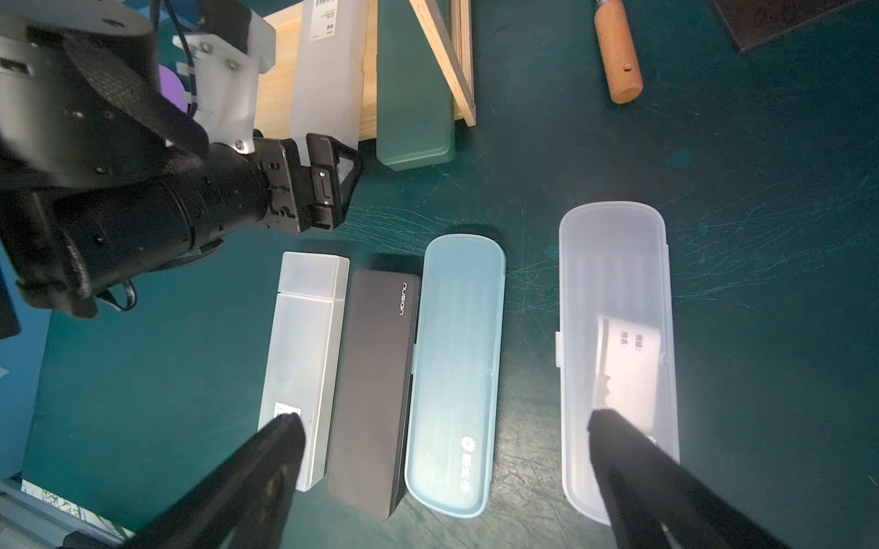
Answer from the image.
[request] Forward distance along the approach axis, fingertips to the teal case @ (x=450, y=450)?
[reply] Around 103 mm to go.
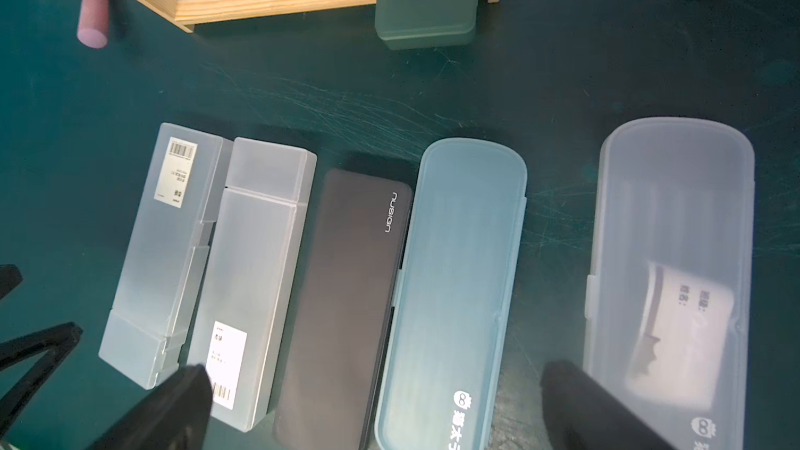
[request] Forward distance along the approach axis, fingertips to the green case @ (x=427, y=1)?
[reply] Around 213 mm to go.
